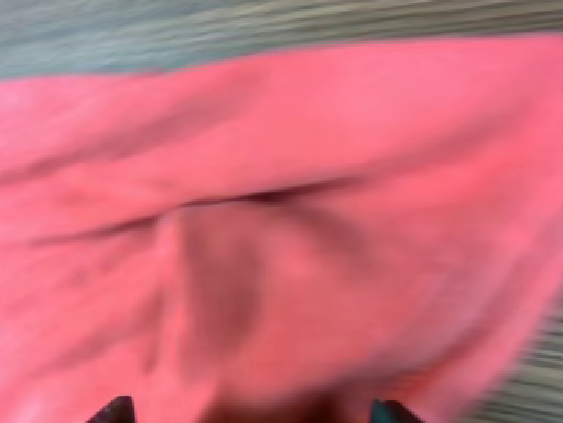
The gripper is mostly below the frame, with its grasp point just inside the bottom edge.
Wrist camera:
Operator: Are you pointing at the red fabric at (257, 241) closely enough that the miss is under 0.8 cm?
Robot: No.
